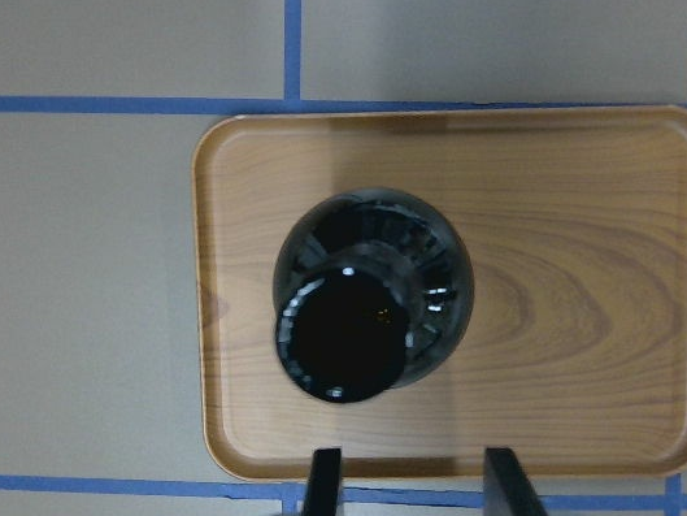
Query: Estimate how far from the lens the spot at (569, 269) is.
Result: 0.361 meters
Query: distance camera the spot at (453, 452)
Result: 0.375 meters
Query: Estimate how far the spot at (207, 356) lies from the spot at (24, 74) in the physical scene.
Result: 0.206 meters
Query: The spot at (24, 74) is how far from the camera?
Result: 0.376 meters
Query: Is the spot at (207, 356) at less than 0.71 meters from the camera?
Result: yes
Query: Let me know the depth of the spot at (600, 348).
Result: 0.364 meters
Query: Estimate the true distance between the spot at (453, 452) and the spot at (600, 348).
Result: 0.112 meters
